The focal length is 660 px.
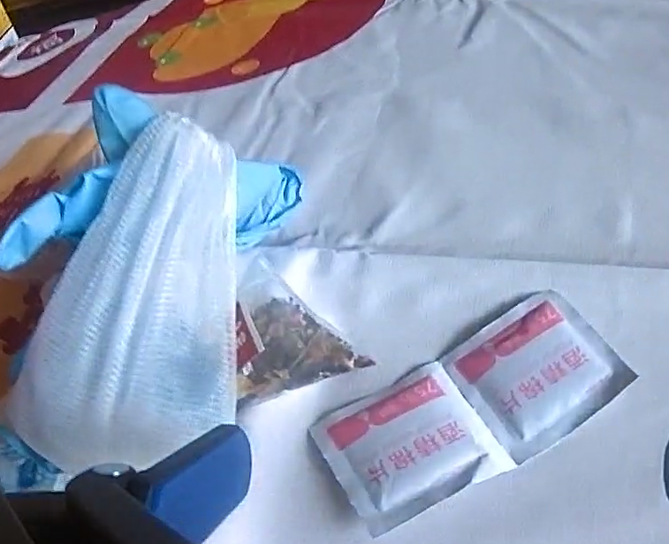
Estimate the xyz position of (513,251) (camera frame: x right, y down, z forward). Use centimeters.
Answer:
(7.1, -0.8, 25.8)

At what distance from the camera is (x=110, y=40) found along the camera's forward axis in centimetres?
52.4

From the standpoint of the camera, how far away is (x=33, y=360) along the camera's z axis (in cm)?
20.6

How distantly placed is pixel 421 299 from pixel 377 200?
0.233ft

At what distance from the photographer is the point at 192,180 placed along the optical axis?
214 millimetres

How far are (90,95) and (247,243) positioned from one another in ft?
0.861

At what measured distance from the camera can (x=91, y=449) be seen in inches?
7.25

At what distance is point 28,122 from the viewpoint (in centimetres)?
44.7

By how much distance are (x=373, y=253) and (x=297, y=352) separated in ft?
0.181

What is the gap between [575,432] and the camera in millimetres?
193

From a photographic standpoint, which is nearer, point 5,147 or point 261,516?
point 261,516

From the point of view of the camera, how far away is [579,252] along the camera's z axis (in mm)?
251

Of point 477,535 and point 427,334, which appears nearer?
point 477,535

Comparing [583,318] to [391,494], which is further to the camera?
[583,318]

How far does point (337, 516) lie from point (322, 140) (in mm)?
207

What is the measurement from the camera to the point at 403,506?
0.189 metres

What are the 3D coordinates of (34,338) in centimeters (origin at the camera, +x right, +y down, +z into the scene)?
(-10.6, 2.2, 21.3)

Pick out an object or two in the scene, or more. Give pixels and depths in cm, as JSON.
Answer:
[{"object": "twin wipe sachets", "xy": [476, 402], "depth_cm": 20.9}, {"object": "table", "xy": [653, 136], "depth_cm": 29.6}]
